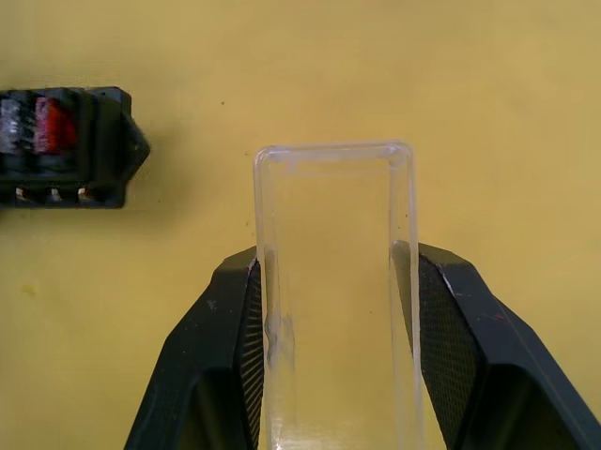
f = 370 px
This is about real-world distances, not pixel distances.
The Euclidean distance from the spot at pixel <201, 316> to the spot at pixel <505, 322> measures five centimetres.
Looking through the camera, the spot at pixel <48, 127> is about fourteen centimetres away.
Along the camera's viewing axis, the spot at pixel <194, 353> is six centimetres out.
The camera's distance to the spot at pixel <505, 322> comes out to six centimetres.
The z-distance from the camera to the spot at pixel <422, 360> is eight centimetres.
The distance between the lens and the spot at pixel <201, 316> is seven centimetres.
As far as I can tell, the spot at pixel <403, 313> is nine centimetres from the camera.
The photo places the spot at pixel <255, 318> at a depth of seven centimetres.
